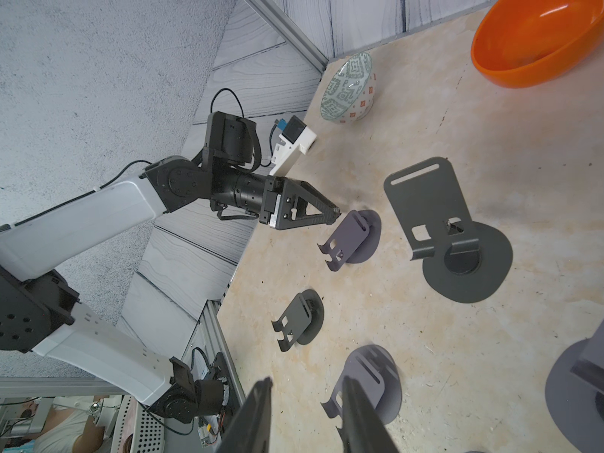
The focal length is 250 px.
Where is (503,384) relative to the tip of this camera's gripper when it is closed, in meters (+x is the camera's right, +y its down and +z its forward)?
(0.173, 0.073, 0.119)

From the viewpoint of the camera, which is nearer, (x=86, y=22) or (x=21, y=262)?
(x=21, y=262)

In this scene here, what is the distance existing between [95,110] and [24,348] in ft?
1.390

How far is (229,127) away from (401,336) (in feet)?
1.079

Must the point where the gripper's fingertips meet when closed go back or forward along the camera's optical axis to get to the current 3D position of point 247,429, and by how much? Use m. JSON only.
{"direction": "back", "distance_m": 0.026}

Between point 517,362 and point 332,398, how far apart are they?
0.207 meters

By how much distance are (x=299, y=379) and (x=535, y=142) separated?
16.17 inches

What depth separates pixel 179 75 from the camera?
0.580m

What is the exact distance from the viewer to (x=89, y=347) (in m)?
0.358

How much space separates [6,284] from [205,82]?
0.499 meters

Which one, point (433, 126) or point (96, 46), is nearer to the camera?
point (433, 126)

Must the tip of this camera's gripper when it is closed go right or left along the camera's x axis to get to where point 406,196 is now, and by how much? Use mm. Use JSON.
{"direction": "right", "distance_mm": 92}

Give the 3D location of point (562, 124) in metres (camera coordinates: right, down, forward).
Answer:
(0.250, -0.091, 0.243)

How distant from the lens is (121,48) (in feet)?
1.721

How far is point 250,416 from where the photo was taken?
7.1 cm

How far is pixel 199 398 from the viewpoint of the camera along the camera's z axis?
1.557 feet

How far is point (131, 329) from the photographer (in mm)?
674

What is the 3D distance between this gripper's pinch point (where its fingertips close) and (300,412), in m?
0.342

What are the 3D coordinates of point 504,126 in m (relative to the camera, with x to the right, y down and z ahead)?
(0.225, -0.102, 0.283)

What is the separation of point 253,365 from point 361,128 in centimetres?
47.0

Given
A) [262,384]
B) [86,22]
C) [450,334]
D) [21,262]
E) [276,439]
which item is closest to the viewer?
[262,384]

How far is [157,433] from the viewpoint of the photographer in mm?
666

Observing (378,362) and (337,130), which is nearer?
(378,362)

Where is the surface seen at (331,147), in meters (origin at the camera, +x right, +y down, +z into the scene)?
(0.060, -0.148, 0.526)

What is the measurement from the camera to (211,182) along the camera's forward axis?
0.352m

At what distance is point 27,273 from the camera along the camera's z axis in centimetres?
29.9

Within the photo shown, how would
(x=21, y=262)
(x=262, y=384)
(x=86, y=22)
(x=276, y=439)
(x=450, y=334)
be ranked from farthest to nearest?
(x=86, y=22), (x=276, y=439), (x=21, y=262), (x=450, y=334), (x=262, y=384)
